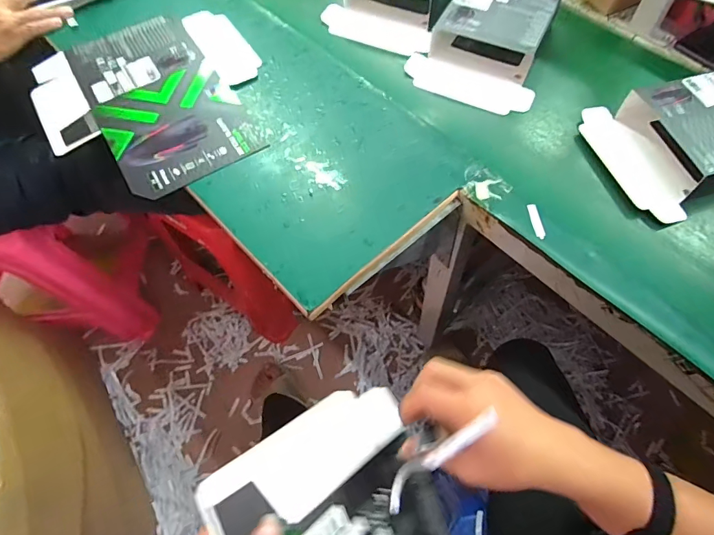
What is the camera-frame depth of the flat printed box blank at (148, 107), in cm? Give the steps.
Opposite edges: (53, 155), (218, 74)
True span across the view ≈ 27.5 cm
Apparent span = √((218 - 53)² + (155 - 74)²) = 184 px
Focal length ≈ 400 px
Distance = focal length · true span / apparent span = 400 · 27.5 / 184 = 59.8 cm
